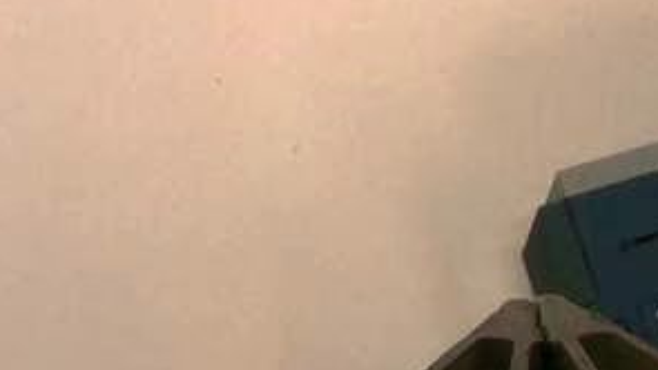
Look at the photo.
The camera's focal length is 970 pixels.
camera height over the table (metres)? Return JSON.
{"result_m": 0.41}

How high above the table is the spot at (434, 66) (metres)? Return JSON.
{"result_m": 0.00}

